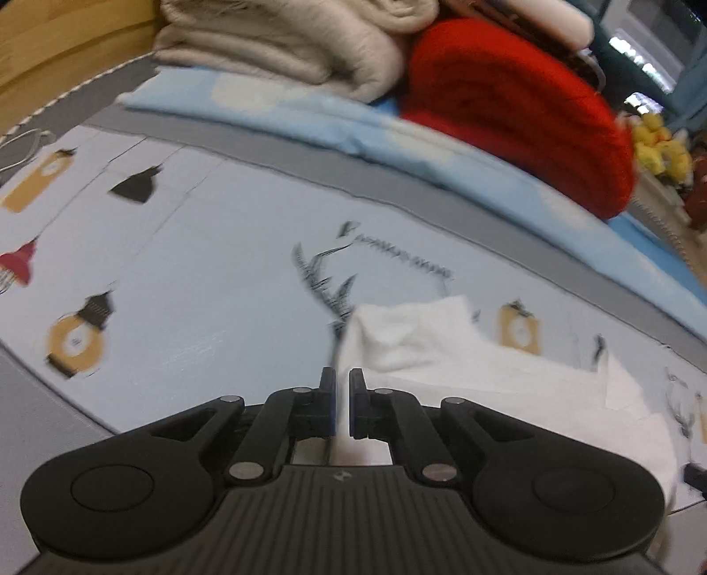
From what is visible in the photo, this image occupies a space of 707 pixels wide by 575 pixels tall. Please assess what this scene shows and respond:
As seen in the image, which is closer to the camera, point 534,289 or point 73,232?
point 73,232

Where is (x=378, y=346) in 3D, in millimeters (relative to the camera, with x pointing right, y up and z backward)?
(23, -33, -221)

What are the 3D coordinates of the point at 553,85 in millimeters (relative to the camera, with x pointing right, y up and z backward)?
(350, 355, -385)

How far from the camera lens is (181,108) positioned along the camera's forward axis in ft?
1.298

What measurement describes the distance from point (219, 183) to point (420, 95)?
0.408m

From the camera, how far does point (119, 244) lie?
0.820ft

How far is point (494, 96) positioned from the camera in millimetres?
459

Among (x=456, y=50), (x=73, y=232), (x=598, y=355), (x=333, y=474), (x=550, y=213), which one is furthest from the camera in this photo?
(x=550, y=213)

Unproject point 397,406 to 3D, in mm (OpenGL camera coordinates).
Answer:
(16, -33, -96)

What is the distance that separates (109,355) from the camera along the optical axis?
0.195 m

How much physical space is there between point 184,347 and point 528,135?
0.636m

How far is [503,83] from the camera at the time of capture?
16.68 inches

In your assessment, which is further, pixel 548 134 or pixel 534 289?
pixel 548 134

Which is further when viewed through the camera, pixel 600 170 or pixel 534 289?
pixel 600 170

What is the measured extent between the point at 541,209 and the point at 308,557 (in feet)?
1.867

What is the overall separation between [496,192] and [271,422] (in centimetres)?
47.8

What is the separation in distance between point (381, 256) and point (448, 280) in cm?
7.4

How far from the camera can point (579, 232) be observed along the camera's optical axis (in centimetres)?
46.9

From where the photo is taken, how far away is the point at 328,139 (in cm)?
41.4

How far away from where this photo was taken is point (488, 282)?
1.127ft

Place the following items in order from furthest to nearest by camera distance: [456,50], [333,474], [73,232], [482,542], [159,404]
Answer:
[456,50] > [73,232] > [159,404] > [333,474] > [482,542]

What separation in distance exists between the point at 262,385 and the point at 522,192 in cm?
49.4

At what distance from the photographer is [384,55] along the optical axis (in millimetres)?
442
